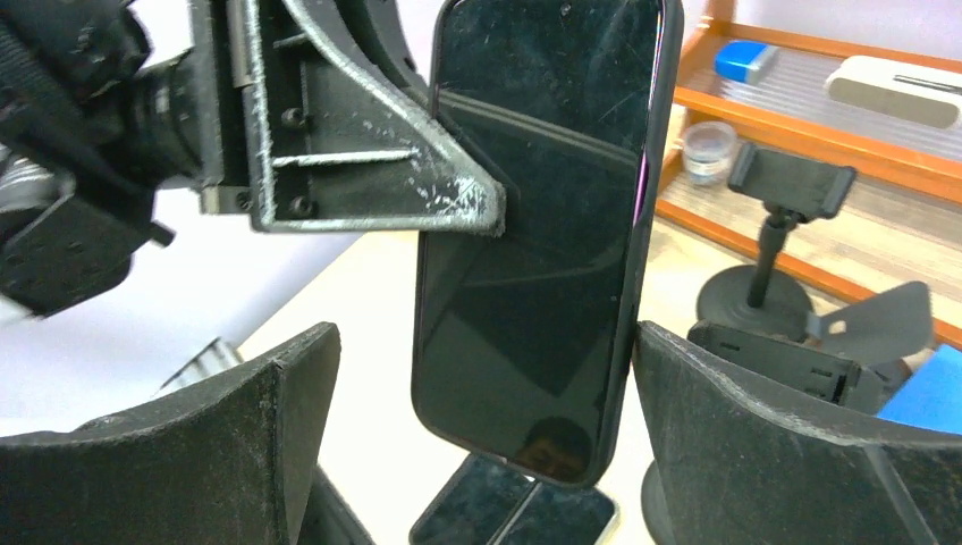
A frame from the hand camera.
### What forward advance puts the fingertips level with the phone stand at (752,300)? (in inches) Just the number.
8.5

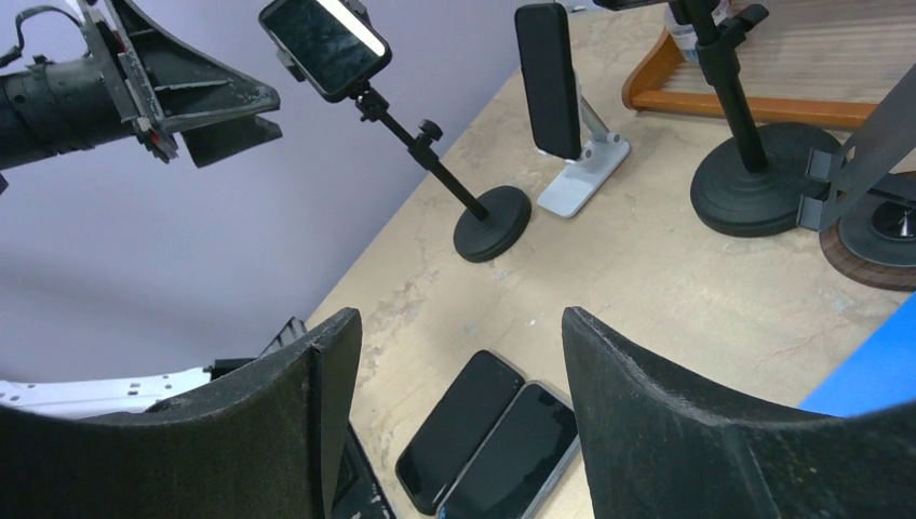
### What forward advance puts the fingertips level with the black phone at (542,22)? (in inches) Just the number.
14.5

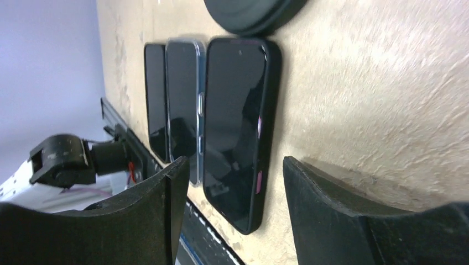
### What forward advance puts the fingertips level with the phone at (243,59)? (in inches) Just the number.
2.4

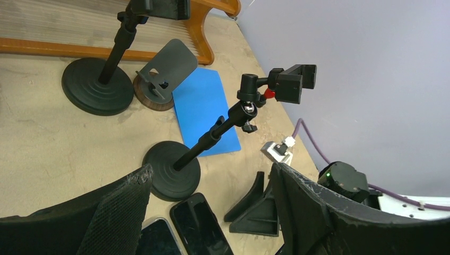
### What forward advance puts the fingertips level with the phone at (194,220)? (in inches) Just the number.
2.7

